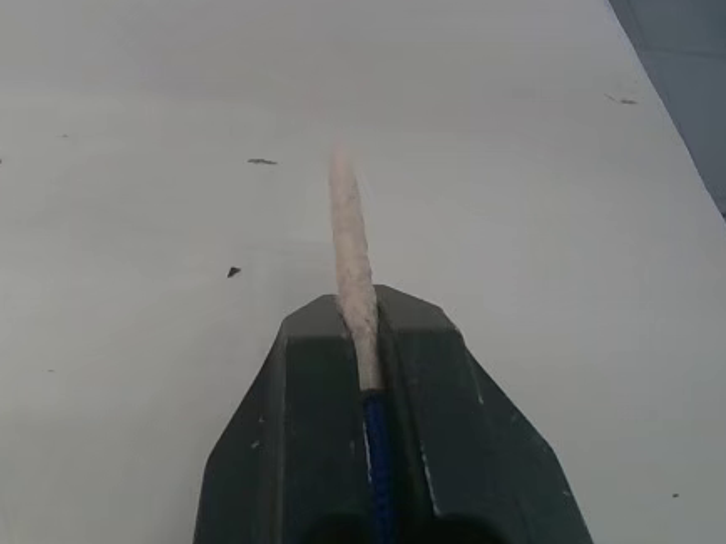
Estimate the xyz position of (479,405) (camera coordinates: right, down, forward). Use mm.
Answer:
(12, 14, 70)

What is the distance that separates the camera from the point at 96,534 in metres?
0.09

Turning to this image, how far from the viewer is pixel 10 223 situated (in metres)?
0.13

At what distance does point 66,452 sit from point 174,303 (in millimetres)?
32

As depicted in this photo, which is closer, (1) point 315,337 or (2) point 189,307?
(1) point 315,337

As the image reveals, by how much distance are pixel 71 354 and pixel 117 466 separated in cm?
2.3

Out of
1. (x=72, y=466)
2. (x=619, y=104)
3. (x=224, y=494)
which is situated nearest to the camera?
(x=224, y=494)

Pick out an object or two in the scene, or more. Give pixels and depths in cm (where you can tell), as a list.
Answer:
- lace (347,245)
- bare worktop (97,270): 12.3 cm

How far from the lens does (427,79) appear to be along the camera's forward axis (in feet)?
0.57

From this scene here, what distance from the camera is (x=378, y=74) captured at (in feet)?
0.57

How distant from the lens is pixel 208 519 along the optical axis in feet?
0.20

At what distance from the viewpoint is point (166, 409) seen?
107 millimetres

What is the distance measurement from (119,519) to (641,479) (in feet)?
0.27

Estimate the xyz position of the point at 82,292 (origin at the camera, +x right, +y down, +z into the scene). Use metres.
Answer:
(-0.053, 0.004, 0.119)

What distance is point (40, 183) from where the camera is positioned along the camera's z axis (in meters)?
0.14

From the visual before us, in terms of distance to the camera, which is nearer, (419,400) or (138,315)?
(419,400)

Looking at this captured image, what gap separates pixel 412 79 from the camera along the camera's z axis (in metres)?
0.17

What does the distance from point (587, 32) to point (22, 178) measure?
0.533ft
